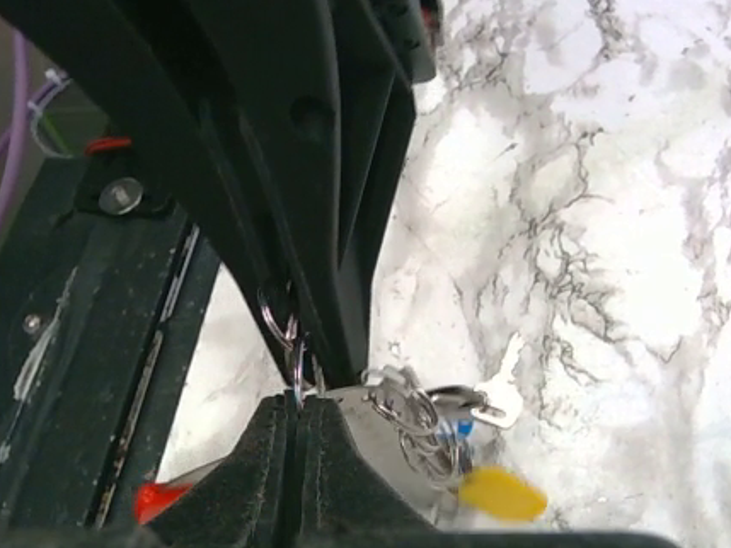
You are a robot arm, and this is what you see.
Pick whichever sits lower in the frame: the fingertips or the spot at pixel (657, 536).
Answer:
The spot at pixel (657, 536)
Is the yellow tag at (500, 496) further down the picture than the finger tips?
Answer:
Yes
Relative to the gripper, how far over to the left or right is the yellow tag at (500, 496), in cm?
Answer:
Right: 8.4 cm
